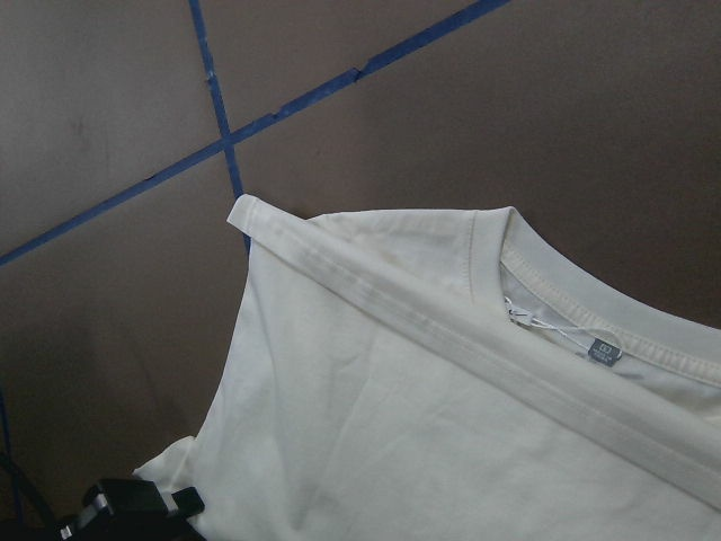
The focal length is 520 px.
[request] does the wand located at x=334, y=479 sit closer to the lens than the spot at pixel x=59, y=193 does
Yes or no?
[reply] I can't see the wand here.
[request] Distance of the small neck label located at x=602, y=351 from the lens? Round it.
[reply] 30cm.
